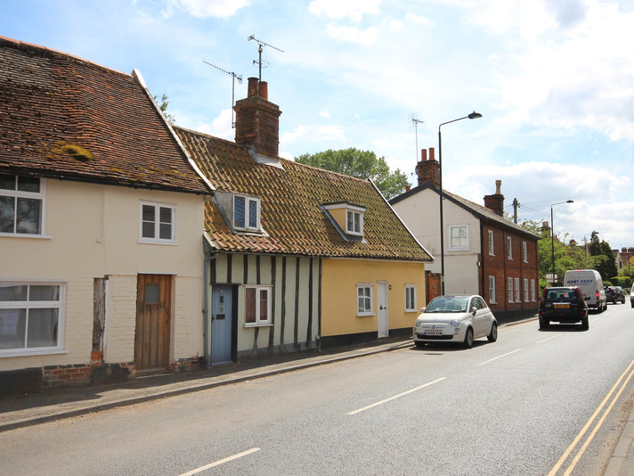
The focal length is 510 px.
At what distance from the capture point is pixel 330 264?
56.4 ft

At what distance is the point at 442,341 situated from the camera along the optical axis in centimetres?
1731

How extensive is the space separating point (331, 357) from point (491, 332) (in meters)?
7.24

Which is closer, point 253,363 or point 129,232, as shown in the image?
point 129,232

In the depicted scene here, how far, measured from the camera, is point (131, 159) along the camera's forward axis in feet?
39.5

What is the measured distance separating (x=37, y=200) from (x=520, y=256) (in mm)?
34649

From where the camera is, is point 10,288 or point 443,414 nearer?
point 443,414

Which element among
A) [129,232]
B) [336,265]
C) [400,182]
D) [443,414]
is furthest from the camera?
[400,182]

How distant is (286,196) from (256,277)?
427 centimetres

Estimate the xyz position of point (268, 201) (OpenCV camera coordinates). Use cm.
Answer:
(-159, -118, 1662)

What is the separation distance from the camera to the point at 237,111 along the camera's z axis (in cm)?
1844

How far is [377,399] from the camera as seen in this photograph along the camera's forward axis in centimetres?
903

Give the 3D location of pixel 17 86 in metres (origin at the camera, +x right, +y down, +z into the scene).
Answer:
(-6.83, -3.46, 11.41)

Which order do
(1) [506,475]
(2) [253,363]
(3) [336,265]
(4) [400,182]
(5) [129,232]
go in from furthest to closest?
(4) [400,182] > (3) [336,265] > (2) [253,363] > (5) [129,232] > (1) [506,475]

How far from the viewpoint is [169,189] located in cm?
1197

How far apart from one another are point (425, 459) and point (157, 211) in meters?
8.62

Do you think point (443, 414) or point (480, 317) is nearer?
point (443, 414)

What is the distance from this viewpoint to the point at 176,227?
12.4 m

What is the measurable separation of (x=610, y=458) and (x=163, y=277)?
31.5 ft

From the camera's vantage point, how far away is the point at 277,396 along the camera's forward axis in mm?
9584

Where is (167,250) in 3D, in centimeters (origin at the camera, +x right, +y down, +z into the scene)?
(-359, 31, 1215)

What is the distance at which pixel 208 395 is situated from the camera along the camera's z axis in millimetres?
9952

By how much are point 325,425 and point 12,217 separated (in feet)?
24.1
